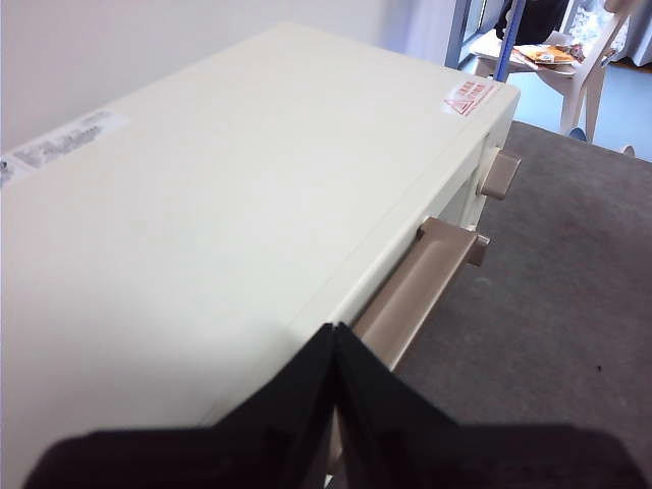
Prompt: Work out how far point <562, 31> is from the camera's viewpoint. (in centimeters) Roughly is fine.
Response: Looks like 164 cm.

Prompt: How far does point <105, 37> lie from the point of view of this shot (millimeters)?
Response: 460 mm, roughly.

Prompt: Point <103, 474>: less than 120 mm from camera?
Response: yes

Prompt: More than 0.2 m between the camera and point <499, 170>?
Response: yes

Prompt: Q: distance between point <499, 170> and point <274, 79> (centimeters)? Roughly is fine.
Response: 17 cm

